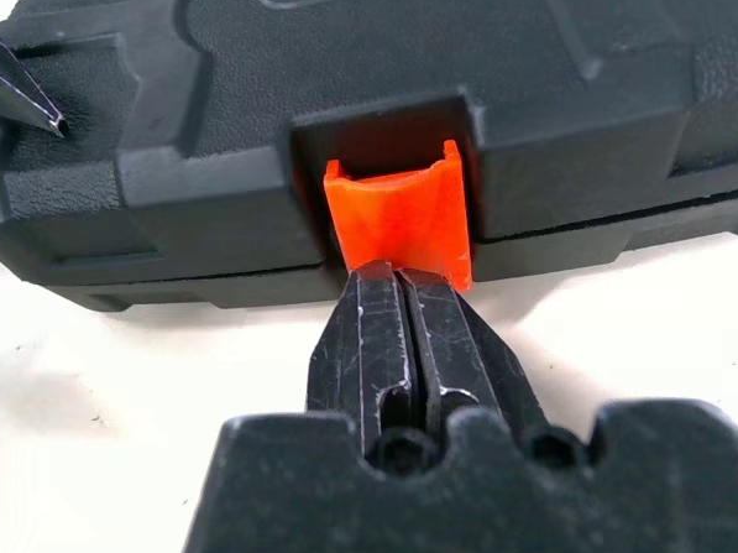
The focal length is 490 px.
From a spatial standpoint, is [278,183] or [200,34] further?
[200,34]

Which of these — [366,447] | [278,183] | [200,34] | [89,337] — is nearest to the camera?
[366,447]

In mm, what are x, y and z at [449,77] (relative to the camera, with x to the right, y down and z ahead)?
(15, -38, 92)

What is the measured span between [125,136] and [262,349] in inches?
2.48

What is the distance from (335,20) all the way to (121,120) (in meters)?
0.052

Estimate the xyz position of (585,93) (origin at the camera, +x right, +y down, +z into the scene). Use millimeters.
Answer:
(38, -32, 86)

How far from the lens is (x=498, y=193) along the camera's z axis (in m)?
0.096

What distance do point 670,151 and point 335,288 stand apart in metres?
0.079

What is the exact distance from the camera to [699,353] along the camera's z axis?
11.1 centimetres

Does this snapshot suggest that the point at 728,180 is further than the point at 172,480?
No

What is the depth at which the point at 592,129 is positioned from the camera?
3.31 inches

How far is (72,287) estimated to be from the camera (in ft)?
0.416

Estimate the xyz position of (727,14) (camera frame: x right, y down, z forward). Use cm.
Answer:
(6.6, -4.8, 8.9)

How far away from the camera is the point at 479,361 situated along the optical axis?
0.065 m

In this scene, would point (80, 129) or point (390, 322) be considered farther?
point (80, 129)

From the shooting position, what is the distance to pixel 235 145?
94 mm

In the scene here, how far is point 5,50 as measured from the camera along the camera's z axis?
10.8 centimetres

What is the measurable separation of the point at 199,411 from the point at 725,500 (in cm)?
11.5

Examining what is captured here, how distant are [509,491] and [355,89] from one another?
7.7cm

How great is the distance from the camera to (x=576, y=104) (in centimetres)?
8.6

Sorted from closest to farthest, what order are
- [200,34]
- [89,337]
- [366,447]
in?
[366,447], [200,34], [89,337]

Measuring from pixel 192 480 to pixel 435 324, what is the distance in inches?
3.29

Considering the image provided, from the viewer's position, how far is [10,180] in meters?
0.104
